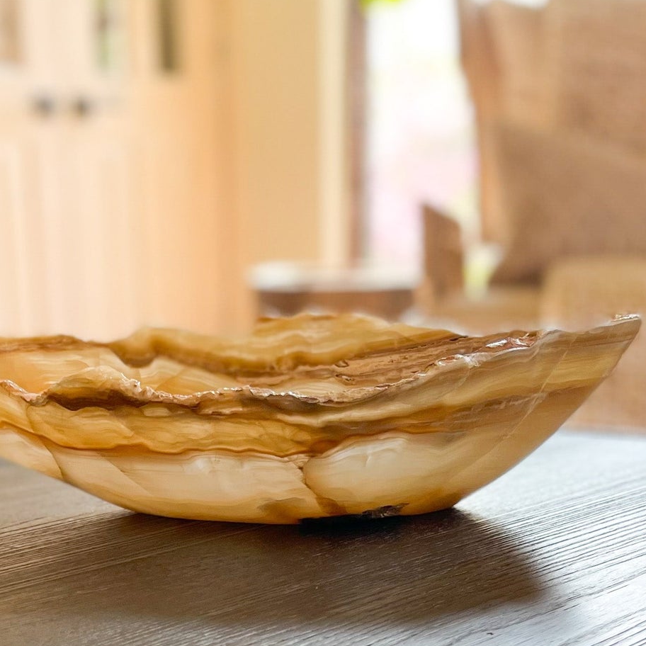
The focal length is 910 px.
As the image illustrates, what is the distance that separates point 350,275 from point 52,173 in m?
1.00

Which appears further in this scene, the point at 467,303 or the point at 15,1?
the point at 15,1

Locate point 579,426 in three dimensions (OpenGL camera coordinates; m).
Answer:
(0.34, -0.14, -1.25)

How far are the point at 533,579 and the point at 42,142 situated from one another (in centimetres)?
228

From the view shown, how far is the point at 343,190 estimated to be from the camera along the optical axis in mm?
2979

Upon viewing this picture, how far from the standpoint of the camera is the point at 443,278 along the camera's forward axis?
1.61m

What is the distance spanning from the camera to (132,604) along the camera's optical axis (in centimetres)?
36

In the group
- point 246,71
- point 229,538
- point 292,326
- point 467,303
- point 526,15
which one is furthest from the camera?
point 246,71

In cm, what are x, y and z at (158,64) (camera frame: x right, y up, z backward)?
(-53, 84, -290)

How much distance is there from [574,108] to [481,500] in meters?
1.35

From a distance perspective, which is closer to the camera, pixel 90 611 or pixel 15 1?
pixel 90 611

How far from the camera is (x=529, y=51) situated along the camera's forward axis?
1829mm

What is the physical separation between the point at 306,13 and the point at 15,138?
1.05m

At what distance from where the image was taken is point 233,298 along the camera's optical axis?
3.18 metres

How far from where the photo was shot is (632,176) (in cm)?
148

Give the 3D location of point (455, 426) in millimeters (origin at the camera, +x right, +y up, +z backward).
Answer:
(56, -43, -390)

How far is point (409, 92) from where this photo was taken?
9.74 feet

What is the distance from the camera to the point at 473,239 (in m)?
2.64

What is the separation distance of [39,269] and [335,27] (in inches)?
48.7

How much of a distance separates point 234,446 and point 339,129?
2.64 metres

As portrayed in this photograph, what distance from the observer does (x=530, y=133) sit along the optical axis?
1533 mm

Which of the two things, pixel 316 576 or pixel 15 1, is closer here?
pixel 316 576

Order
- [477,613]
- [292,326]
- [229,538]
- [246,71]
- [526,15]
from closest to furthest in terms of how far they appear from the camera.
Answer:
[477,613] < [229,538] < [292,326] < [526,15] < [246,71]
